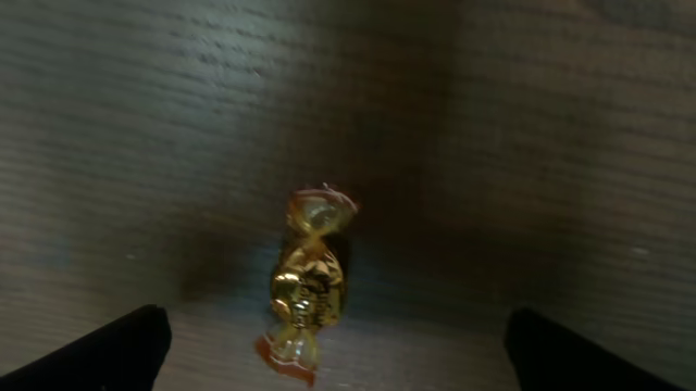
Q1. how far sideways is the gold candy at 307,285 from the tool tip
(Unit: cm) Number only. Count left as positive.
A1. +1.0

